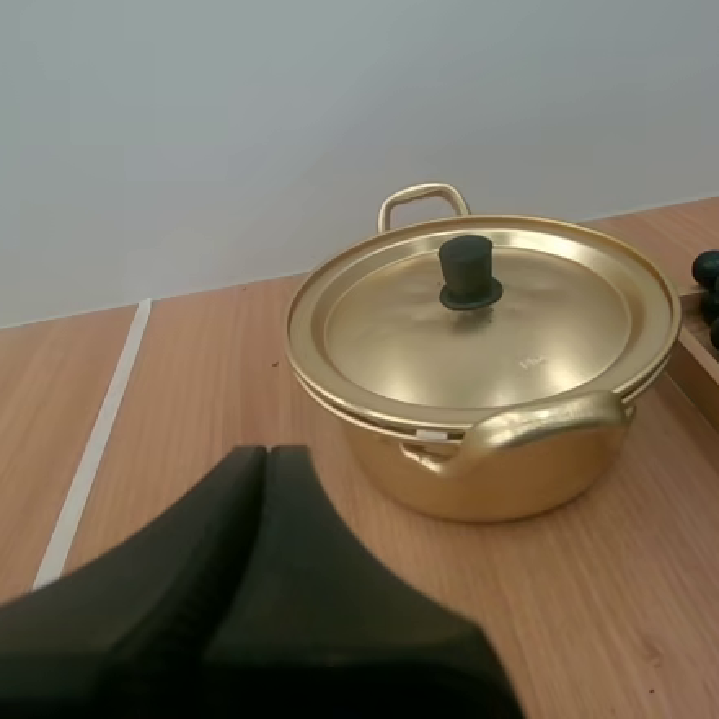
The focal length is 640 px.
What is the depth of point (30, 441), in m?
0.377
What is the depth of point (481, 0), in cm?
40.4
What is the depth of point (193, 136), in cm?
43.7
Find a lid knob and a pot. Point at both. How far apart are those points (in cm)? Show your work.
Lid knob: pixel (471, 287), depth ≈ 27.3 cm
Pot: pixel (483, 351), depth ≈ 25.3 cm
Gap in the image plane ≈ 2.7 cm
Depth gap = 27.3 − 25.3 = 2.0 cm
Straight-line distance = √(gap in the image plane² + depth gap²) = √(2.7² + 2.0²) = 3.4 cm
